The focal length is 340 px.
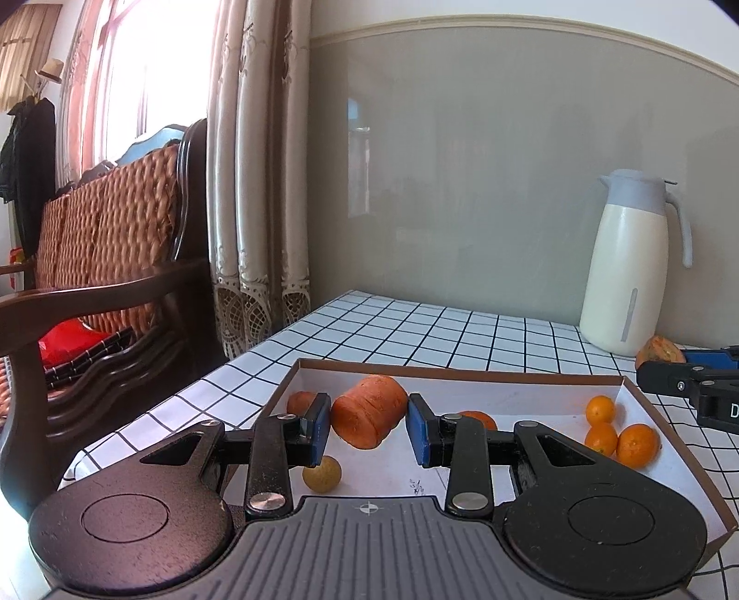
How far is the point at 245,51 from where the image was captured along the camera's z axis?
464 mm

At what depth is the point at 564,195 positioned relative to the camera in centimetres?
48.1

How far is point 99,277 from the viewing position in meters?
0.782

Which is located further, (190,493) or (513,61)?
(513,61)

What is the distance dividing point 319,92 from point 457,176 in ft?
1.100

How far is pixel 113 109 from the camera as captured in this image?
1.078 m

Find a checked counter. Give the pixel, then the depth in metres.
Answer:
[416,333], 0.490 metres

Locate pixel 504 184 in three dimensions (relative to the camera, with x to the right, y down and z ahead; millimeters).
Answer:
(227, -226, 519)

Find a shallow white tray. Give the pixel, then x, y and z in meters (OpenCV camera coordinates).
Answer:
[462,374], at (0.081, 0.049, 0.293)

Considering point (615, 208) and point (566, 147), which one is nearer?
point (615, 208)

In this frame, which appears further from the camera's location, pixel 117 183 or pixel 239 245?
pixel 117 183

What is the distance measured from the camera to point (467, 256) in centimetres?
58.2

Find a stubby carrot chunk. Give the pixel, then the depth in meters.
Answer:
(370, 418), 0.134 meters

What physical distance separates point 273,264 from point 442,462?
0.592m

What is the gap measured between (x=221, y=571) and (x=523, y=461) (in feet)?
0.244

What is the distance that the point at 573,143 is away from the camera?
445mm

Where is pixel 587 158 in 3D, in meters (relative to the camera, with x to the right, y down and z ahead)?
(0.361, -0.266, 0.444)

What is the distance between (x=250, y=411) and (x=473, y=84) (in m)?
0.601

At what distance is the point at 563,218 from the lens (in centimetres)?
49.4

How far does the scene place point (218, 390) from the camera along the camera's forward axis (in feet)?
1.078
